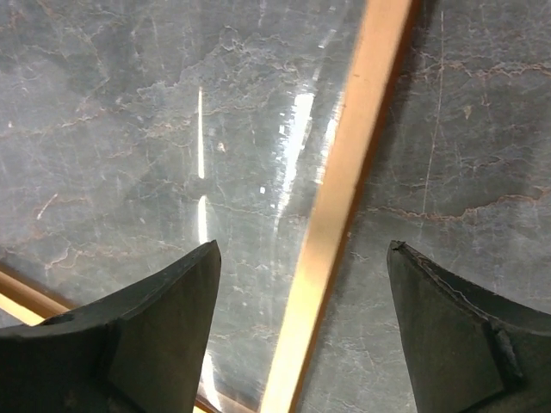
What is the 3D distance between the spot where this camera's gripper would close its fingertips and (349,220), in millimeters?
39

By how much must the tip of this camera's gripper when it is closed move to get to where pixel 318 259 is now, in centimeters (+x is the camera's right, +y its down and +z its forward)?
(1.1, 0.9, 3.9)

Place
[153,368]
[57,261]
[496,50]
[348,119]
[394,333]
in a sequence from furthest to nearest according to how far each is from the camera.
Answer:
[57,261], [394,333], [348,119], [496,50], [153,368]

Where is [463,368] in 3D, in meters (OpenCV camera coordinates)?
(0.040, 0.034, 0.075)

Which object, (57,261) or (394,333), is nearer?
(394,333)

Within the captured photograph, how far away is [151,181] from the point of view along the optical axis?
0.227m

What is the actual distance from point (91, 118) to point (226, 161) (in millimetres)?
96

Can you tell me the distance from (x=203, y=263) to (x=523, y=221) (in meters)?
0.128

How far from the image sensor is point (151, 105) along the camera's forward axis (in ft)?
0.695

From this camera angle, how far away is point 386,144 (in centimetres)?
16.2

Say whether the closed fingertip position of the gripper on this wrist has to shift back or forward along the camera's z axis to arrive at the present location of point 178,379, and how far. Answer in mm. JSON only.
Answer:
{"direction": "back", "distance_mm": 46}

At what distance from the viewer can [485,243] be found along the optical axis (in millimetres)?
154

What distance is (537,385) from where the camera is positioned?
5.2 cm

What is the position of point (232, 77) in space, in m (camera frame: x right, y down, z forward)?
(-0.021, -0.064, 0.186)

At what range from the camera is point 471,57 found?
5.46 inches

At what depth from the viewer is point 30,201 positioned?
0.281 m

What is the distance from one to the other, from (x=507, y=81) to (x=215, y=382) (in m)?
0.237

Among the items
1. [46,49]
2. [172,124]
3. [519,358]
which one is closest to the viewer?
[519,358]

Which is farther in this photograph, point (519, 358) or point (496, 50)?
point (496, 50)

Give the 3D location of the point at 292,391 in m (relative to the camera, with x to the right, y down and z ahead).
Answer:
(0.010, 0.109, 0.217)

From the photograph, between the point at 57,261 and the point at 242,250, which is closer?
the point at 242,250

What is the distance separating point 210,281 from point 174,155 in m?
0.102

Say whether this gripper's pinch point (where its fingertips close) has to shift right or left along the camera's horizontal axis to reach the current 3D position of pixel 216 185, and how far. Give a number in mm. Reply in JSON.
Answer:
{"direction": "left", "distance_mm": 43}

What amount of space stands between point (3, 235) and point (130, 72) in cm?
18.8

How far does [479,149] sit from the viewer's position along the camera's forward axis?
146mm

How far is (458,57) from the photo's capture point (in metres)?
0.141

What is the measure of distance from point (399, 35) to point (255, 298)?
0.502 feet
